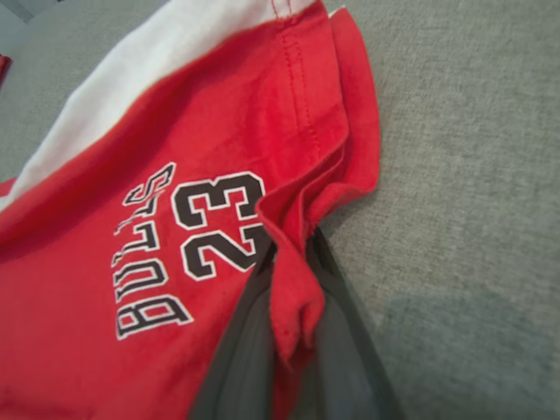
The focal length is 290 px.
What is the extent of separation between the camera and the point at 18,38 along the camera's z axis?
1.010 ft

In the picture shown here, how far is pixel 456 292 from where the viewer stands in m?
0.073

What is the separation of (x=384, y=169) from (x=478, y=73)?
46 millimetres

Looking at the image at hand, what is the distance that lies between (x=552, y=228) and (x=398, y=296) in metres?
0.042

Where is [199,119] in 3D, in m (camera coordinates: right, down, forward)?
(-0.034, -0.039, 0.123)

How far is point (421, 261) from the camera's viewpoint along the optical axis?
0.258 ft

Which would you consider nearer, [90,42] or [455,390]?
[455,390]

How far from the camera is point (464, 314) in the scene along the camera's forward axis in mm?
71

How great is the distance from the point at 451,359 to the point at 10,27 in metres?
0.979

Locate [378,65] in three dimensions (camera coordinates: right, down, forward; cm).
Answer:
(3.8, -5.6, 10.9)

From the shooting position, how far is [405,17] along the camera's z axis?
0.115 m

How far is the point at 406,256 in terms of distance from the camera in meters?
0.081

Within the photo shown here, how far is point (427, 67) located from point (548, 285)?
0.257 feet

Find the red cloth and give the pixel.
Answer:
(86, 233)

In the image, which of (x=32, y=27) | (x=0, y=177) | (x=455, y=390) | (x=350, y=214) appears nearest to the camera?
(x=455, y=390)

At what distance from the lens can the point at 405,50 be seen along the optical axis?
0.108 meters

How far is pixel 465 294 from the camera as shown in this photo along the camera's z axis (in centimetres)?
7.2

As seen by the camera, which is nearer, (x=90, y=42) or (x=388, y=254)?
(x=388, y=254)
